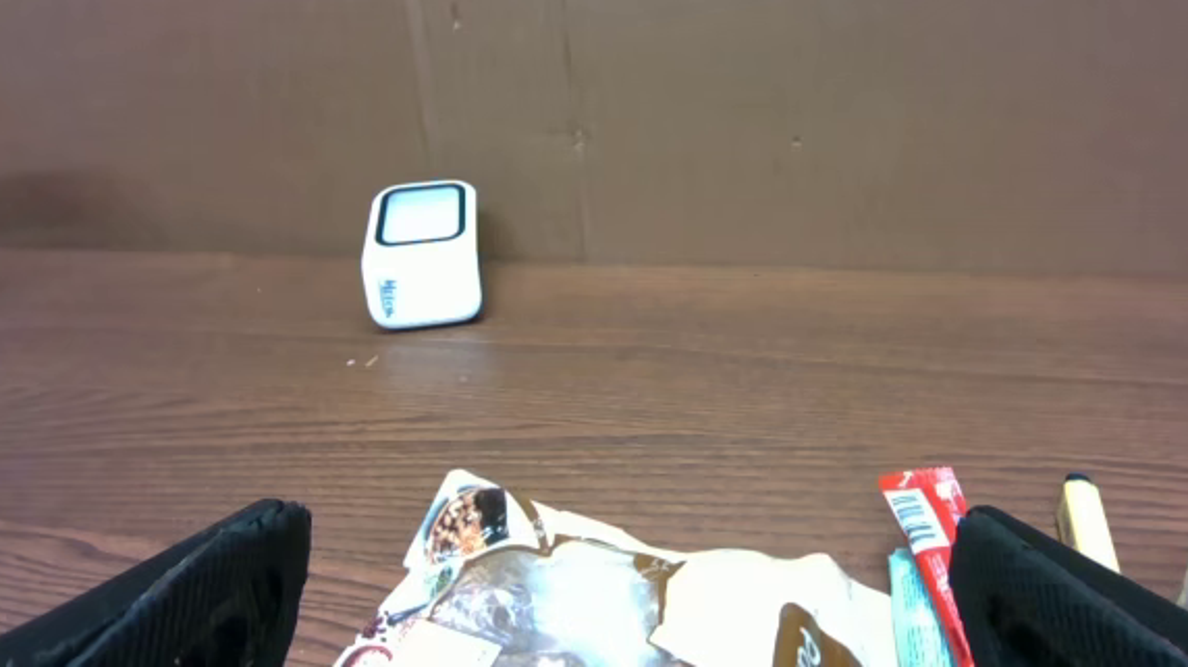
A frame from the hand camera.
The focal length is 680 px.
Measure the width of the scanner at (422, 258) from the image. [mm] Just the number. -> 89
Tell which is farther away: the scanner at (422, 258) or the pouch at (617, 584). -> scanner
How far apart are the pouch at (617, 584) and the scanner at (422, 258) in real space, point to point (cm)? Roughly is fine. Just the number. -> 33
